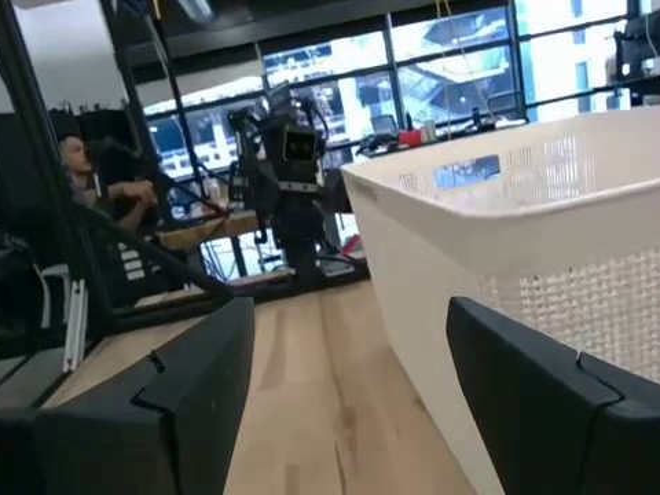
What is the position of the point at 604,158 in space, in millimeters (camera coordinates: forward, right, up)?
(479, 292, 94)

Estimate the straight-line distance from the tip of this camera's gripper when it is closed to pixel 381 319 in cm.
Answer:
49.8

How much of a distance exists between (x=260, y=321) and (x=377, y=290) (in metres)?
0.26

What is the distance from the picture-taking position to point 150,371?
6.7cm

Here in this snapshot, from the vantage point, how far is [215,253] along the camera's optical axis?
1.72 metres

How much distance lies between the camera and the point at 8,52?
620 millimetres

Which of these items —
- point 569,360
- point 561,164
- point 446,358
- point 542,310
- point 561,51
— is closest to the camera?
point 569,360

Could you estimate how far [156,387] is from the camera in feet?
0.20

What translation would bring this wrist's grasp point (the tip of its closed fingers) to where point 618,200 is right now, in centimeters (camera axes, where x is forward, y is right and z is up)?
(4.5, 9.1, 3.5)

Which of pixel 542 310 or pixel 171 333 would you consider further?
pixel 171 333

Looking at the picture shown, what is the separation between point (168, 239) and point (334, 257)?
1083 millimetres

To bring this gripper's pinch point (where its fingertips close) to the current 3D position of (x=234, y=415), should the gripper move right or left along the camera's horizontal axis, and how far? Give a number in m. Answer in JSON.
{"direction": "left", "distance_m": 0.027}

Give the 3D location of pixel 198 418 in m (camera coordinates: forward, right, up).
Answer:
(0.066, -0.020, -0.026)

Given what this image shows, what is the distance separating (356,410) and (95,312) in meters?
0.53

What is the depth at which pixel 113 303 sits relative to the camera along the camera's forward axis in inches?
30.31

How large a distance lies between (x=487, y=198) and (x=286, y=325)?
322 millimetres

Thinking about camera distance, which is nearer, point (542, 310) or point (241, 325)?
point (241, 325)

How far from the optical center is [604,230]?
0.517 ft

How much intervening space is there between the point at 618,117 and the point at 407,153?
21.2cm

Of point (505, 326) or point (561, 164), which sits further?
point (561, 164)

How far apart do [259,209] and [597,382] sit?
581 mm

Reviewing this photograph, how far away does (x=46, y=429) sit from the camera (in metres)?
0.03

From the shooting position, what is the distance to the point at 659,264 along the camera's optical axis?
0.545 ft

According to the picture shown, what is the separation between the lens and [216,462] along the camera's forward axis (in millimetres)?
76

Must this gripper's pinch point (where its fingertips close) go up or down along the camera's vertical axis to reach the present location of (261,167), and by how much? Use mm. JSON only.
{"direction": "up", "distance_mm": 121}

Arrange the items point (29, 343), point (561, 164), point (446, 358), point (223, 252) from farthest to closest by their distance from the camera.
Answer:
point (223, 252), point (29, 343), point (561, 164), point (446, 358)

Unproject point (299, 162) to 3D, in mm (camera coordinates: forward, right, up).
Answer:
(616, -43, 116)
